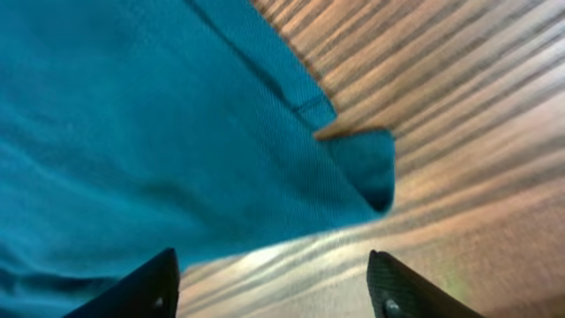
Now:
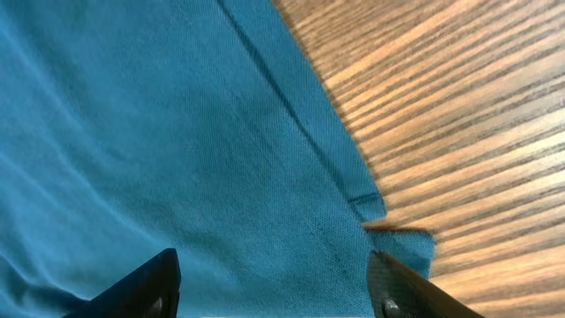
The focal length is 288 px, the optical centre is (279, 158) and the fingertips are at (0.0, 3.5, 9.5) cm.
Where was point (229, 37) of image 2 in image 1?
out of view
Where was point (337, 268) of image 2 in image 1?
[294, 186]
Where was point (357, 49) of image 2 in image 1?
out of view
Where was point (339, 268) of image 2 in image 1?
[295, 185]
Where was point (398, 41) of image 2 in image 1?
out of view
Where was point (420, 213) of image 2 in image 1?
[374, 108]
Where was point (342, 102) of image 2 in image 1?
out of view
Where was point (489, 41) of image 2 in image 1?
out of view
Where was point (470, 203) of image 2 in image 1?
[425, 84]
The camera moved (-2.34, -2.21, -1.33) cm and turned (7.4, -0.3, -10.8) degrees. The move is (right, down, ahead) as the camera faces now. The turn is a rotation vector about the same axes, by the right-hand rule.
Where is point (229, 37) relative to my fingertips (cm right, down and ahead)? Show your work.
Same point in image 1: out of view, so can't triangulate
Estimated depth ≈ 12.5 cm
Right of the camera = (x - centre x) × depth / focal length = (229 - 279) × 12.5 / 288 = -2.2 cm
Down from the camera = (y - centre y) × depth / focal length = (37 - 158) × 12.5 / 288 = -5.3 cm
Offset = (right, down, depth) - fingertips = (-2.2, -5.3, 12.5) - (0.0, 3.5, 9.5) = (-2.2, -8.8, 3.0) cm
Would the fingertips close on that exact spot? no
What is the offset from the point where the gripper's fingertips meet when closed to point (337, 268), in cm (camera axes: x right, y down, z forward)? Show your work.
Same point in image 1: (294, 186)
Lens distortion: small
Without the rotation = (294, 186) rotated by (-7.4, 0.3, 10.8) degrees = (287, 227)
Shift in x = 287 - 337 = -50 px
Pixels from centre = 287 - 279 = 8 px
Depth = (focal length × move right - pixels from centre × move ahead) / shift = (288 × (-2.34) - 8 × (-1.33)) / (-50) = (-673.92 - (-10.64)) / (-50) = -663.28 / (-50) = 13.3 cm
Right of the camera = (x - centre x) × depth / focal length = (337 - 279) × 13.3 / 288 = 2.7 cm
Down from the camera = (y - centre y) × depth / focal length = (268 - 158) × 13.3 / 288 = 5.1 cm
Offset = (right, down, depth) - fingertips = (2.7, 5.1, 13.3) - (0.0, 3.5, 9.5) = (2.7, 1.6, 3.8) cm
Would the fingertips close on that exact spot? no
